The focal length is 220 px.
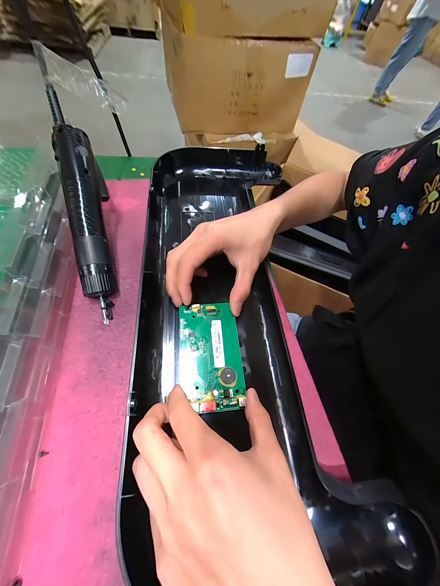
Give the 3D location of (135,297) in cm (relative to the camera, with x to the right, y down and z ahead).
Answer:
(-9.9, 0.5, 25.7)

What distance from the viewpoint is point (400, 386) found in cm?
24.9

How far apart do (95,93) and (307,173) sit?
957 millimetres

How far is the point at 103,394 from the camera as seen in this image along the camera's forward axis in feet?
0.66

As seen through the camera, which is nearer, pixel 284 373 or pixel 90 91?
pixel 284 373

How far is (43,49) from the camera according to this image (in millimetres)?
232

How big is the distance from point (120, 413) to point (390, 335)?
12.44 inches

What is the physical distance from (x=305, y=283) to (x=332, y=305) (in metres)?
0.10

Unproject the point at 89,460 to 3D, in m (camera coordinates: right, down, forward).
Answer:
(-0.105, 0.135, 0.177)

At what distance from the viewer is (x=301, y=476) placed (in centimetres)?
18.2

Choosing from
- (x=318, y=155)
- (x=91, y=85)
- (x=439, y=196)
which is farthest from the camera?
(x=318, y=155)

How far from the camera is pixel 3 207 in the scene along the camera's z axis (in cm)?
23.0

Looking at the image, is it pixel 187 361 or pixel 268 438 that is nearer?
pixel 268 438

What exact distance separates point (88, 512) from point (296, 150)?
115.9 centimetres

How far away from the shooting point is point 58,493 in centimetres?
16.6

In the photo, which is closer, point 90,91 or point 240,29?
point 90,91

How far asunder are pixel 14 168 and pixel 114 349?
10.03 inches

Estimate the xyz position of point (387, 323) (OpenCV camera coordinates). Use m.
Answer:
(0.214, 0.039, 0.281)

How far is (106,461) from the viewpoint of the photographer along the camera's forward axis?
0.18m

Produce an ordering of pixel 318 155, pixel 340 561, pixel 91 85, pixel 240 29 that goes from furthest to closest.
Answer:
pixel 318 155 → pixel 240 29 → pixel 91 85 → pixel 340 561

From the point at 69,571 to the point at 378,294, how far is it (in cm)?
39.2

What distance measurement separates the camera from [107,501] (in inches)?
6.56

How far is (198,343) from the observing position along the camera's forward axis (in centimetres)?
22.4
